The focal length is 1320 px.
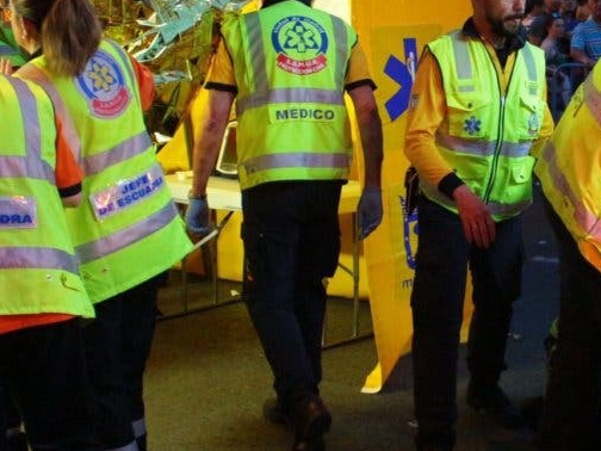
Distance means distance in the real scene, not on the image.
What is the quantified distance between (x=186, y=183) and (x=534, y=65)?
3.03m

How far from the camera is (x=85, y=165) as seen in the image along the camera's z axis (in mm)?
3760

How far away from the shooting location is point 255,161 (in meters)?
4.86

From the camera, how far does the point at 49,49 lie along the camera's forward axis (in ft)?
12.1

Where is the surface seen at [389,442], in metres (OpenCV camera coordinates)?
(0.34, 0.83, 5.03)

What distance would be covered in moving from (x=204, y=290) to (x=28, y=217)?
4460mm

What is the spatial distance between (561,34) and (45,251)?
11.6 meters

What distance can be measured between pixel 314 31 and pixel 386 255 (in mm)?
1282

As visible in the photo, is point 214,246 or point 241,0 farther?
point 214,246

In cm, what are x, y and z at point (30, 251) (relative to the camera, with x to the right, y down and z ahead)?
(-66, 6, 332)

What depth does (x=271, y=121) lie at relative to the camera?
4.83 metres

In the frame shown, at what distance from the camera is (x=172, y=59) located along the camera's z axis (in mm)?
5454

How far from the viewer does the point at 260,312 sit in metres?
4.87

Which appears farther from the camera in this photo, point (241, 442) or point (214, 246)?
point (214, 246)

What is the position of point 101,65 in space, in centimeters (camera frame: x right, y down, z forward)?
(-56, -46, 382)

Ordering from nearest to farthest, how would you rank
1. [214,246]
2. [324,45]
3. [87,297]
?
[87,297], [324,45], [214,246]

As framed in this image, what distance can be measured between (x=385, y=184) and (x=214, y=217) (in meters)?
1.66

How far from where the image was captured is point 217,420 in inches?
212

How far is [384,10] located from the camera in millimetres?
5984

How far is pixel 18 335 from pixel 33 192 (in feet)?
1.17

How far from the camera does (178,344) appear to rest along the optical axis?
6579 millimetres

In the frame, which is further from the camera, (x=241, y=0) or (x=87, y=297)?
(x=241, y=0)

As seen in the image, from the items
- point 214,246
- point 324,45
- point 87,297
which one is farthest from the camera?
point 214,246
